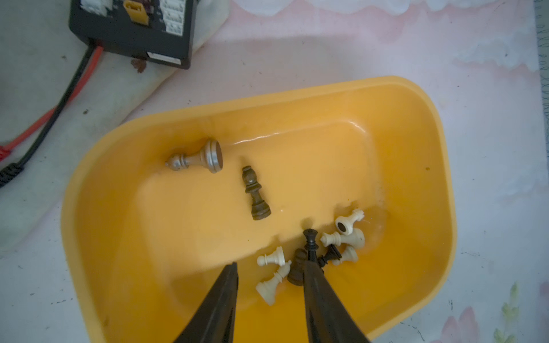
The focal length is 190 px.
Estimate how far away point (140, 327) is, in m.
0.114
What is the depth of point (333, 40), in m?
0.196
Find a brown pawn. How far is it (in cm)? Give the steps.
Location: (260, 207)
Opposite edges: (245, 166), (263, 218)
Size in pixels = √((263 - 245)² + (218 - 166)²) = 55 px
Physical size ≈ 4.4 cm
Distance = focal length × physical size / size in pixels = 190 × 4.4 / 55 = 15.2 cm
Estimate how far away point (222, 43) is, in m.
0.165
